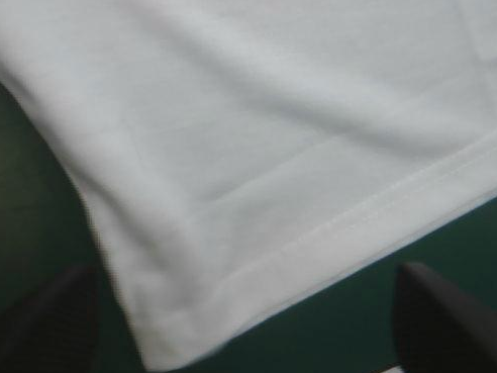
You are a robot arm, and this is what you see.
How distant is the cloth at pixel 246,167 from the gripper fingertips? (Unit: cm)
=> 7.0
